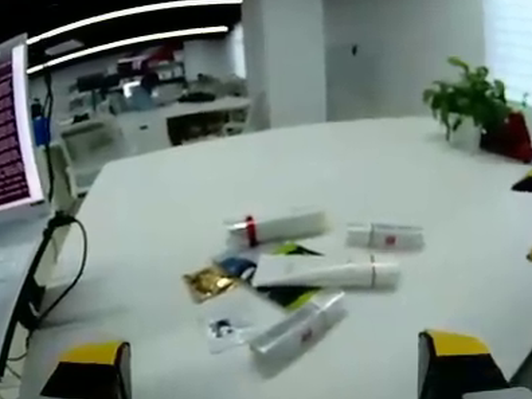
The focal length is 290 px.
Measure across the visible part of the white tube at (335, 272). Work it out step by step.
Physical size ≈ 18.8 cm
Endpoints: (255, 272), (398, 272)
Size in pixels = 398 - 255 = 143 px
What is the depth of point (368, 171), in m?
0.722
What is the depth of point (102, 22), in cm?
399.0
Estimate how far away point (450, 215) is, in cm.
49.0
